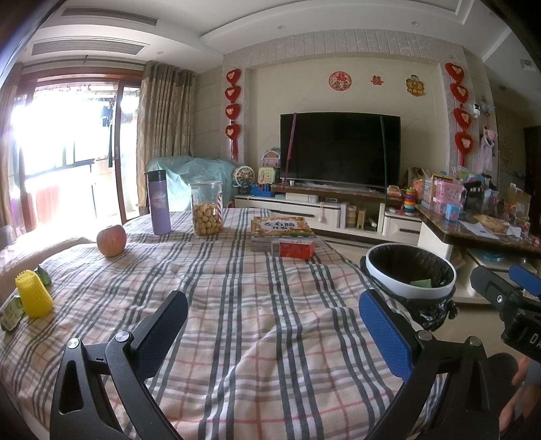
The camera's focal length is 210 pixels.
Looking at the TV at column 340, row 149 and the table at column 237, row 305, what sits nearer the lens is the table.
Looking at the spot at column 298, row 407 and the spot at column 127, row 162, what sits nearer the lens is the spot at column 298, row 407.
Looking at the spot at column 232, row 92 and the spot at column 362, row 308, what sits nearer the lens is the spot at column 362, row 308.
